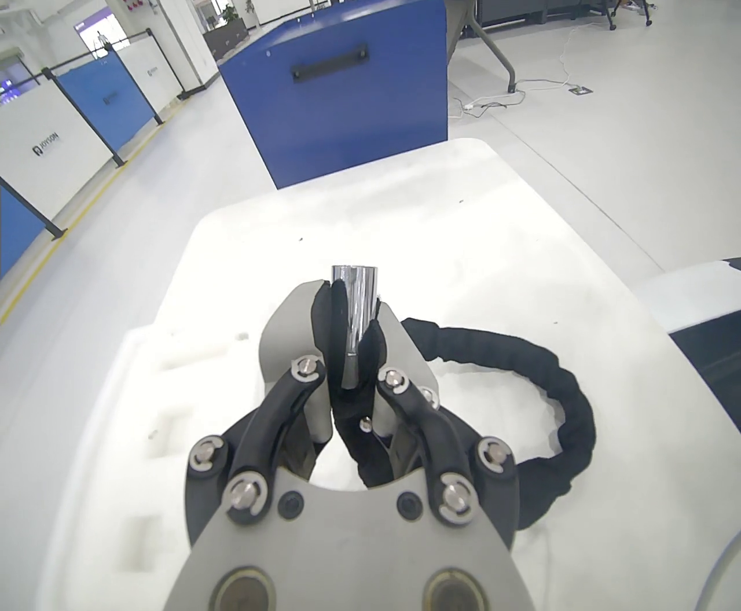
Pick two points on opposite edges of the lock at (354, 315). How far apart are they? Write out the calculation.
Physical span ≈ 4.9 cm
Opposite edges: (354, 265), (354, 387)
Span in pixels = 387 − 265 = 122 px
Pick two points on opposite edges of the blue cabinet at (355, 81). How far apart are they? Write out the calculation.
Physical span ≈ 39.8 cm
Opposite edges: (241, 115), (445, 56)
Span in pixels = √((445 − 241)² + (115 − 56)²) = 212 px
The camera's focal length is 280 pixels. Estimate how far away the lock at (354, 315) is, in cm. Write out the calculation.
Depth = focal length × physical span ÷ span in pixels = 280 × 4.9 ÷ 122 = 11.2 cm
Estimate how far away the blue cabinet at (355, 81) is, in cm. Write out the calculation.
Depth = focal length × physical span ÷ span in pixels = 280 × 39.8 ÷ 212 = 52.6 cm
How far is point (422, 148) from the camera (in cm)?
55.1
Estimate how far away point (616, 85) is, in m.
1.772
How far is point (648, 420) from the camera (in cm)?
19.8
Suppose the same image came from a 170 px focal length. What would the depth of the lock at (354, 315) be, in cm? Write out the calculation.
Depth = focal length × physical span ÷ span in pixels = 170 × 4.9 ÷ 122 = 6.8 cm
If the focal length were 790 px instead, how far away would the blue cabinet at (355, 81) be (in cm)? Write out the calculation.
Depth = focal length × physical span ÷ span in pixels = 790 × 39.8 ÷ 212 = 148.3 cm
